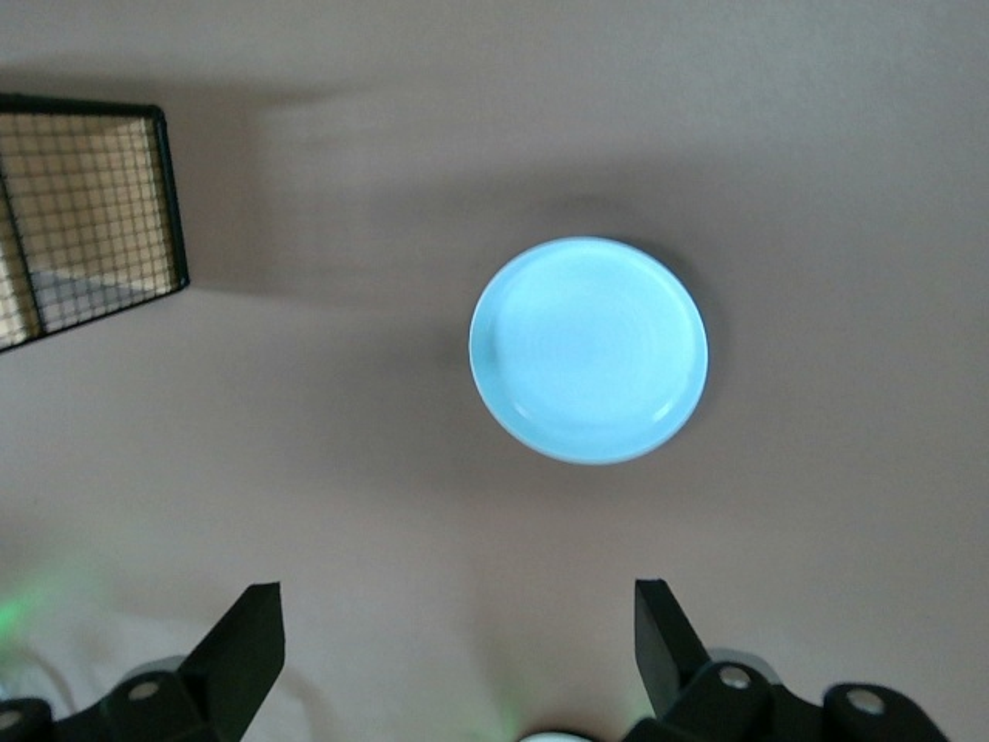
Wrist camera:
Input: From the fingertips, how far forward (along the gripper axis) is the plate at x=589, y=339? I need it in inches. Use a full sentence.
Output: The remaining forward travel before the fingers are even with the plate at x=589, y=339 is 12.6in.
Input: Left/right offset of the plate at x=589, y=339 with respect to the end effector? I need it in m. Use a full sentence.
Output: To line the gripper up with the plate at x=589, y=339, it needs to move 0.086m to the right.
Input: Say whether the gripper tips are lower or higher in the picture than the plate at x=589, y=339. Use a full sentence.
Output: In the picture, the gripper tips appear lower than the plate at x=589, y=339.
